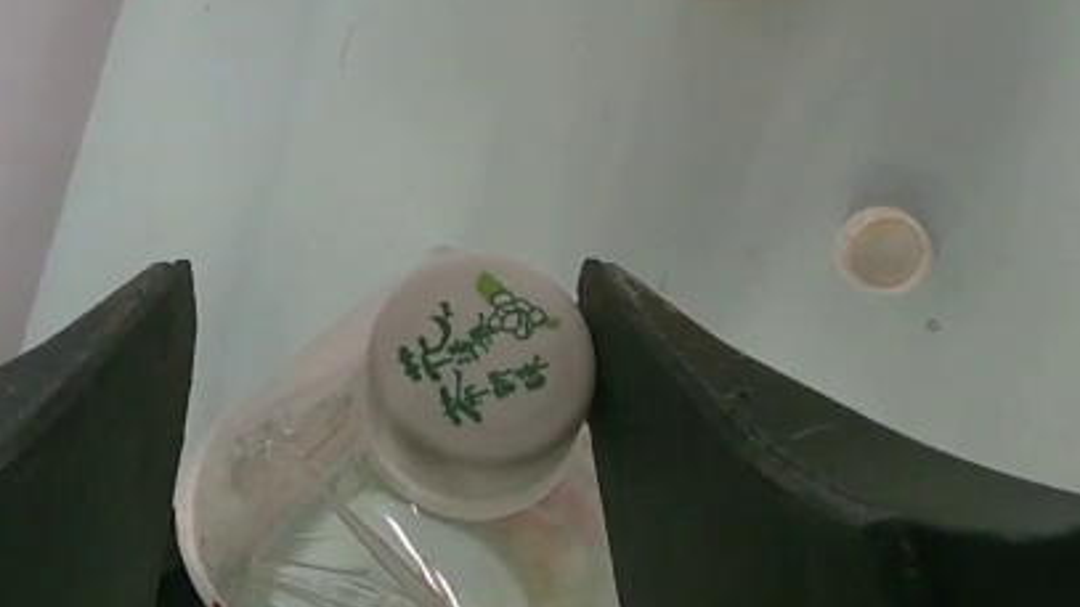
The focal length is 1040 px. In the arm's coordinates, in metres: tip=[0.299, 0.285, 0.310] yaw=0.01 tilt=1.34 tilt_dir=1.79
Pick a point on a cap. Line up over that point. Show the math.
Cap: at (481, 364)
Spot straight below the gripper: (967, 443)
Error right in the image ≈ 0.018 m (measured parallel to the ground, though from here the point appears left of the landing spot)
Error up in the image ≈ -0.014 m (measured parallel to the ground, though from here the point appears above the landing spot)
Image right, in the arm's axes = (cos(yaw), sin(yaw)) = (cos(0.01), sin(0.01)) = (1.000, 0.010)
Image up, in the arm's axes = (-sin(yaw), cos(yaw)) = (-0.010, 1.000)
Move = error right × image right + error up × image up = 0.018 × (1.000, 0.010) + (-0.014) × (-0.010, 1.000) = (0.018, -0.014) m
New position = tip + move = (0.299, 0.285) + (0.018, -0.014) = (0.317, 0.271) m
Length of the move = √(0.018² + (-0.014)²) = 0.023 m
Lined up already (within 0.02 m)? 0.023 ≥ 0.02, so no
